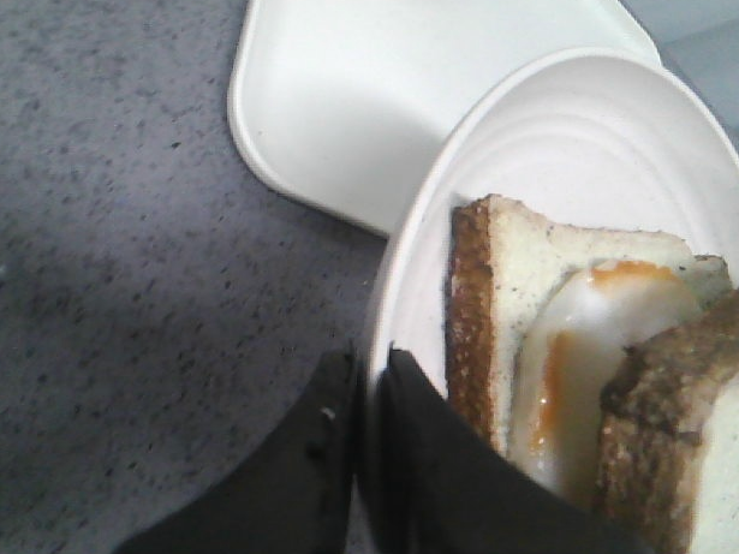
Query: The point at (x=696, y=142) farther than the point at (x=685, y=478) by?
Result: 6.7 centimetres more distance.
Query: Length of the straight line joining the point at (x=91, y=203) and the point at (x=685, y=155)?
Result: About 19.9 centimetres apart.
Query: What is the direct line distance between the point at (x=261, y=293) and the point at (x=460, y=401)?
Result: My estimate is 9.7 centimetres.
